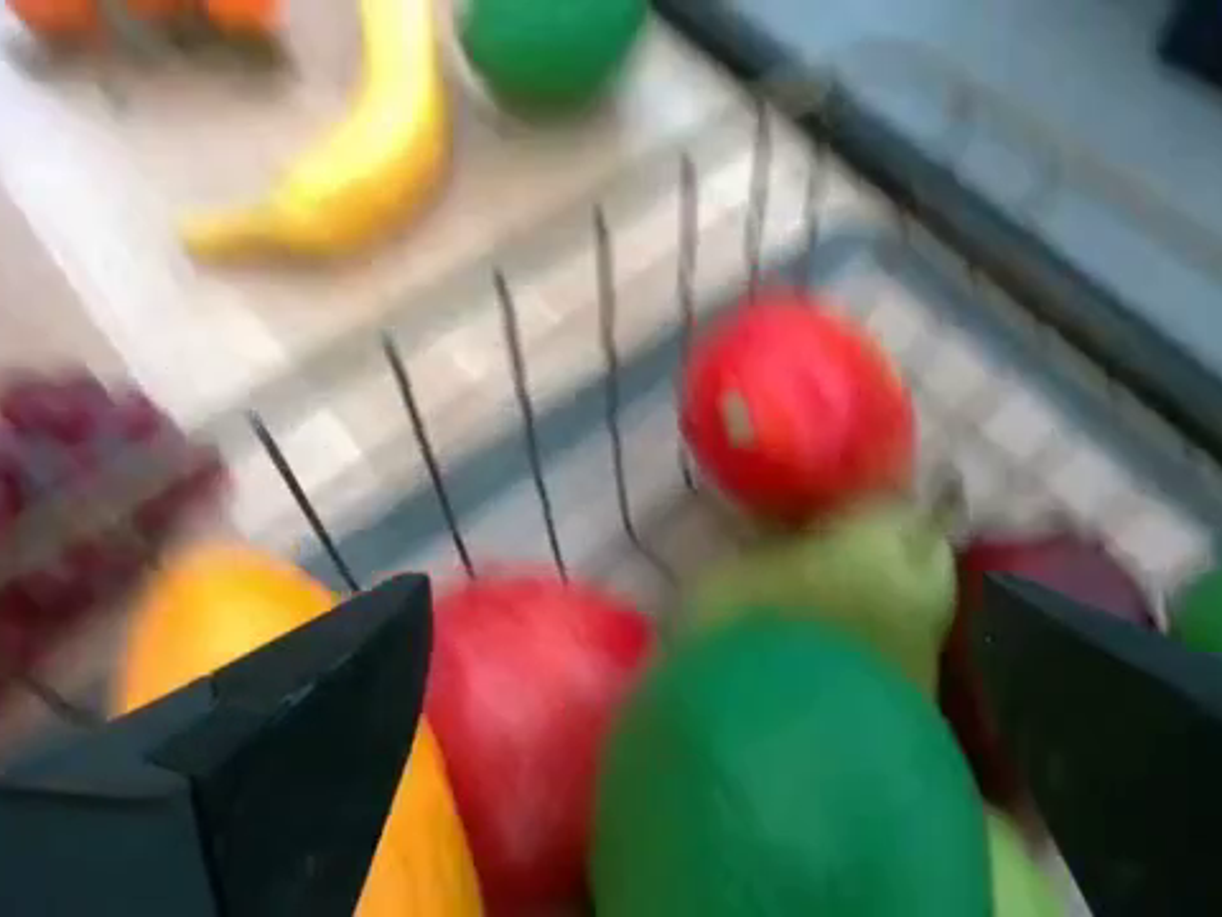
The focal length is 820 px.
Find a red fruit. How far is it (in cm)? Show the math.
Location: (800, 416)
Opposite edges: (729, 320), (853, 497)
Apparent span = √((853 − 729)² + (497 − 320)²) = 216 px
Actual span ≈ 5.4 cm
Distance = focal length × actual span ÷ apparent span = 820 × 5.4 ÷ 216 = 20.5 cm
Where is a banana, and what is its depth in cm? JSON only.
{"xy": [357, 187], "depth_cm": 30.9}
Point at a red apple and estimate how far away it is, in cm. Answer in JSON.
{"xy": [1060, 559], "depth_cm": 20.9}
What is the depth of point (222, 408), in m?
0.286
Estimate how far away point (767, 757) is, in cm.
12.1
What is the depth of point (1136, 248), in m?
1.612
